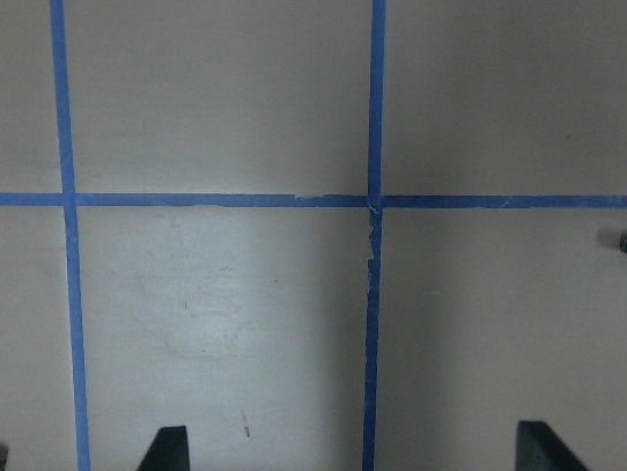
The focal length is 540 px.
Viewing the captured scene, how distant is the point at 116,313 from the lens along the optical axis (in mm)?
434

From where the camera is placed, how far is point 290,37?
40.6cm

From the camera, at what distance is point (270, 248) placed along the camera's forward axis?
1.406 ft

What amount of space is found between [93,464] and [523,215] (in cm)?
41.3

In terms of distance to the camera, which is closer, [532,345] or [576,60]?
[576,60]

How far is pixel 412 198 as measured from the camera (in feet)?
1.40

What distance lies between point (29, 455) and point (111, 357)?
11.5 cm

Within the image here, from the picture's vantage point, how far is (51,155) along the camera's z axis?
1.362ft

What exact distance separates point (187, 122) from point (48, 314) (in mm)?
194

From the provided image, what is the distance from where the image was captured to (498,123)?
418 mm

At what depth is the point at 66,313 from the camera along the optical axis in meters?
0.43

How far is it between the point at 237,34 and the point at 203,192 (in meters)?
0.12

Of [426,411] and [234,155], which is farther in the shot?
[426,411]

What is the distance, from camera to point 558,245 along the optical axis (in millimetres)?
433

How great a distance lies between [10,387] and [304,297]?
0.840 feet

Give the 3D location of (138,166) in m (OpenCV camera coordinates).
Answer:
(-0.137, -0.054, 0.418)

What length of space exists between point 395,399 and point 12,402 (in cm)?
32.0

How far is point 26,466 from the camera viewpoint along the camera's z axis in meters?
0.45

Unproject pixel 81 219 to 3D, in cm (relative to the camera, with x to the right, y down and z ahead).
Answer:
(-18.3, -1.3, 42.3)

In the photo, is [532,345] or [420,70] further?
[532,345]

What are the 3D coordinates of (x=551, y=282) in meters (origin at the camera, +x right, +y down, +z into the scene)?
(0.193, 0.039, 0.437)
